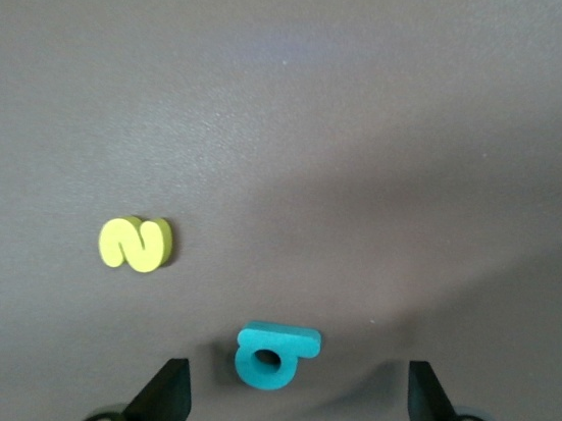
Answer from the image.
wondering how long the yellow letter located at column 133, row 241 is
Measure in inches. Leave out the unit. 1
